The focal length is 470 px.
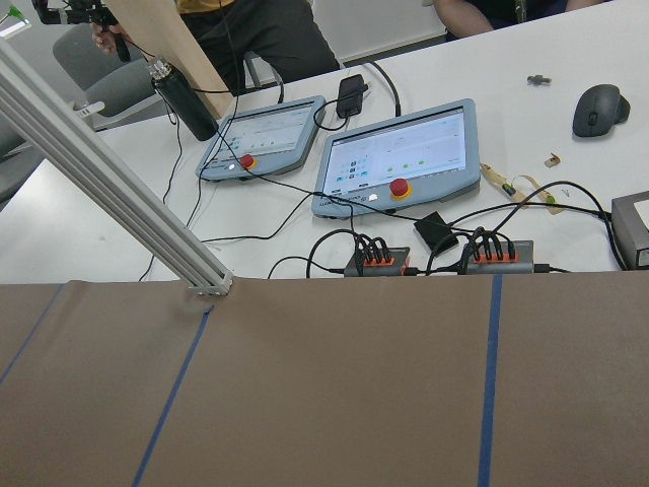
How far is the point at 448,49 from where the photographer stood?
40.31 inches

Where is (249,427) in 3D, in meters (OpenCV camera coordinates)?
(-0.087, 0.214, 0.541)

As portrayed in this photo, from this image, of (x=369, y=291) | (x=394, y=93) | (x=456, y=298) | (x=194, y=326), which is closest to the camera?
(x=456, y=298)

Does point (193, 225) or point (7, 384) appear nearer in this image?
point (7, 384)

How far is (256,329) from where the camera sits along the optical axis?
627 mm

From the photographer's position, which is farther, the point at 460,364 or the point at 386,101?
the point at 386,101

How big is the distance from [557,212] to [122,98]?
225.1cm

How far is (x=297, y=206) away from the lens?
916mm

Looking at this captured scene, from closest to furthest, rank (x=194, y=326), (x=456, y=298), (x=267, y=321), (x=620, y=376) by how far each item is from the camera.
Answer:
(x=620, y=376), (x=456, y=298), (x=267, y=321), (x=194, y=326)

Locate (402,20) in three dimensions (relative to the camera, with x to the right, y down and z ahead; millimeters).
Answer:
(380, -1102, 2335)

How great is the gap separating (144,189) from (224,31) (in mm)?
1126

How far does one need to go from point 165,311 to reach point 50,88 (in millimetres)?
371

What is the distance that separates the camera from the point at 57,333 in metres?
0.81

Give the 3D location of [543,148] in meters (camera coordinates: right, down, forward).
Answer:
(0.346, -0.148, 0.745)

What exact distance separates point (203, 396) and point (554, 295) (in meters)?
0.43

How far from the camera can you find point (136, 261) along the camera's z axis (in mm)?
1034

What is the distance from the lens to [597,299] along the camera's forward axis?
465 millimetres

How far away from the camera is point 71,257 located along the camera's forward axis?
1.16 metres

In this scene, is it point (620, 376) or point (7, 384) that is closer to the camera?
point (620, 376)

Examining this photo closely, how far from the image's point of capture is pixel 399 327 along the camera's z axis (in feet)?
1.77

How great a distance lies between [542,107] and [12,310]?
3.472 ft

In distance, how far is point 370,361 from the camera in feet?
1.73

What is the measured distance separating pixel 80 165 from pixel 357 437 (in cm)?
41.4
